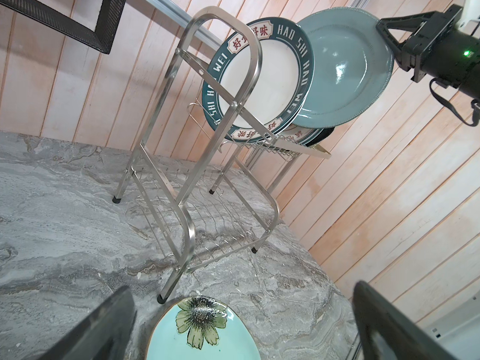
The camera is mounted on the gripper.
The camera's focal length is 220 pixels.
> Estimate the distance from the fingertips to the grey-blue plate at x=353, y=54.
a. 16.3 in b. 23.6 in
a. 16.3 in
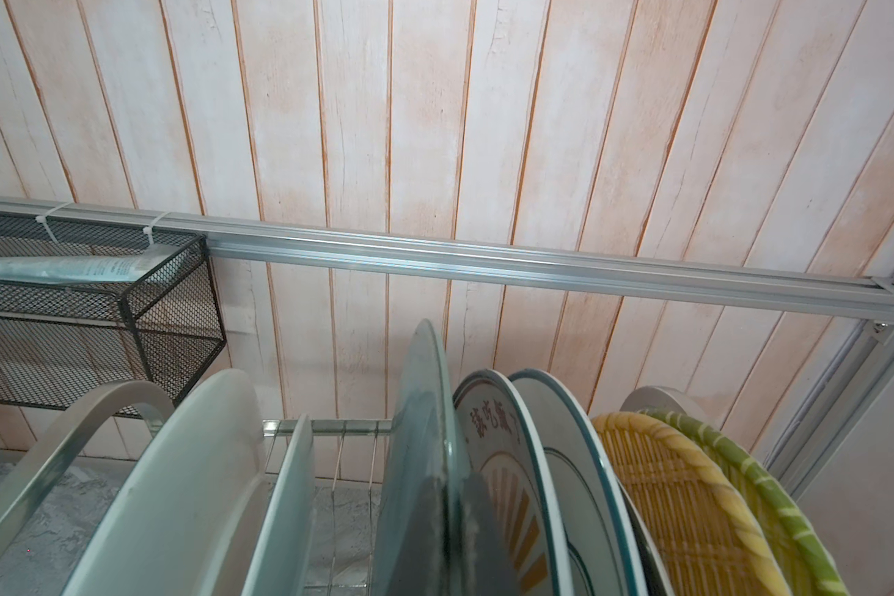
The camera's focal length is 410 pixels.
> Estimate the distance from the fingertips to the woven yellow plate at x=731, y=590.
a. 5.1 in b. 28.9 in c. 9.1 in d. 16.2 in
a. 5.1 in
